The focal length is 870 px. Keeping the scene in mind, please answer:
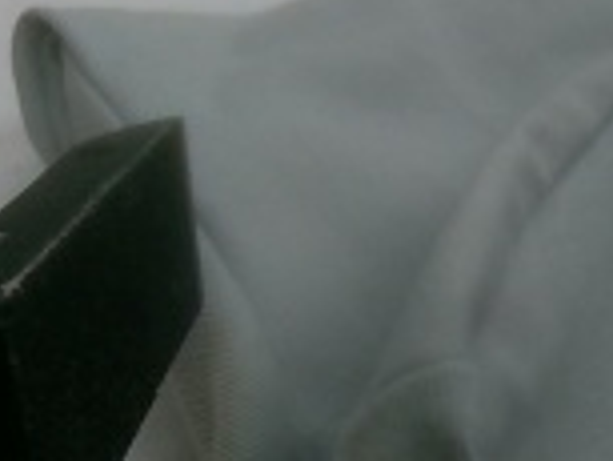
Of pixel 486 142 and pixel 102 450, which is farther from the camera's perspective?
pixel 486 142

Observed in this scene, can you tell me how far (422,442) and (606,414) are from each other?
33mm

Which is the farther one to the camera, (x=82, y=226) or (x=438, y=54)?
(x=438, y=54)

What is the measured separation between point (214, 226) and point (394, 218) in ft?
0.098

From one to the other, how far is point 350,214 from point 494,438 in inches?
1.99

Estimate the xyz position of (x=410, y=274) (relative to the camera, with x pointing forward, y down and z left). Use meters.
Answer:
(0.139, 0.007, -0.017)

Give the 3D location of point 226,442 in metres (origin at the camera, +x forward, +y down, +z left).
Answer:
(0.109, 0.025, 0.009)

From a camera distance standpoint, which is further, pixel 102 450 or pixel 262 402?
pixel 262 402

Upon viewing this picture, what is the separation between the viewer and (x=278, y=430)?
0.112m

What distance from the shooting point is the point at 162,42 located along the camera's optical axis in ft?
0.575

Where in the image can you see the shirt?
[554, 122]

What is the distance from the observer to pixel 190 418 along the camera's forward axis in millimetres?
124

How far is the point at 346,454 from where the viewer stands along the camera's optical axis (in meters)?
0.106

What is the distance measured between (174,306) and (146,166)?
1.6 cm

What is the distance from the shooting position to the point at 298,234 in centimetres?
14.1

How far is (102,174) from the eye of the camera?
8.7cm

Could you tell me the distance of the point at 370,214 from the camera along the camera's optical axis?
0.148m

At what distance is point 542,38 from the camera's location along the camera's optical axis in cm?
18.2
